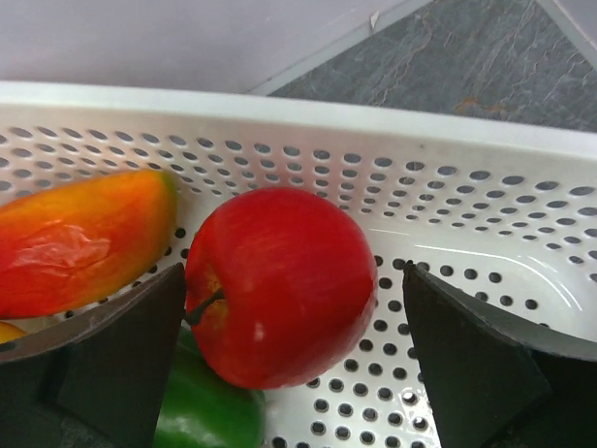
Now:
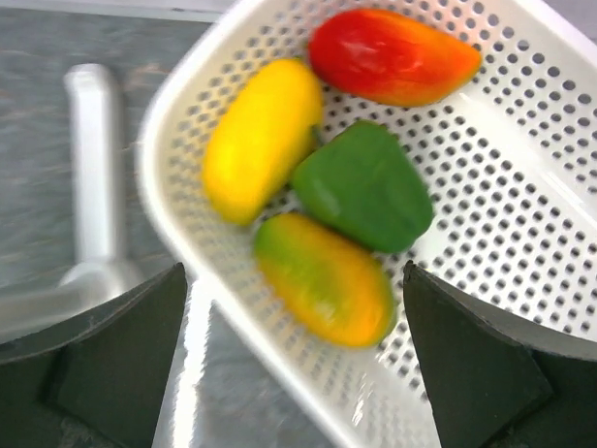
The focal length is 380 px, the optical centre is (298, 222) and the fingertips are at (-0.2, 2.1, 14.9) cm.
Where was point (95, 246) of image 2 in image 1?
out of view
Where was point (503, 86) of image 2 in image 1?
[222, 181]
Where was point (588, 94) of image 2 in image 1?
[287, 146]
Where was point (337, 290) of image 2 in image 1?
out of view
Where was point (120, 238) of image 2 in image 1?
out of view
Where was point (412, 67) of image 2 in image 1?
[79, 248]
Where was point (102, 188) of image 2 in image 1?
out of view
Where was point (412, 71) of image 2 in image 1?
[89, 251]
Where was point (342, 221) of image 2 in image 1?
out of view
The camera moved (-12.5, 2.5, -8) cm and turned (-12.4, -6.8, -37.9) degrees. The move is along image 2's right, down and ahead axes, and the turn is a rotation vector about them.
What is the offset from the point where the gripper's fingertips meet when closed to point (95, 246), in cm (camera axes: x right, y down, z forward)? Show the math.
Match in image 1: out of view, so can't triangulate
Estimated depth ~ 30.3 cm
Right of the camera ~ -16.4 cm
Down from the camera ~ 1.9 cm
From the fingertips = (right, down, depth) - fingertips = (-16.4, 1.9, 30.3) - (-0.2, 2.1, 14.9) = (-16.2, -0.2, 15.4) cm
Between the fingers? no
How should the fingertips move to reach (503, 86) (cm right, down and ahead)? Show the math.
Match in image 1: (222, 181)
Lens distortion: small
Without the rotation = (222, 181) rotated by (12.4, 6.8, 37.9) degrees = (332, 75)
Parallax in x = 332 - 503 = -171 px
Pixels from centre = 332 - 298 = 34 px
Depth = (focal length * move right - pixels from centre * move ahead) / parallax = (380 * (-12.5) - 34 * (-8)) / (-171) = (-4750 - (-272)) / (-171) = -4478 / (-171) = 26.2 cm
Right of the camera ~ 14.3 cm
Down from the camera ~ -9.5 cm
From the fingertips = (right, down, depth) - fingertips = (14.3, -9.5, 26.2) - (-0.2, 2.1, 14.9) = (14.5, -11.6, 11.3) cm
Between the fingers? no
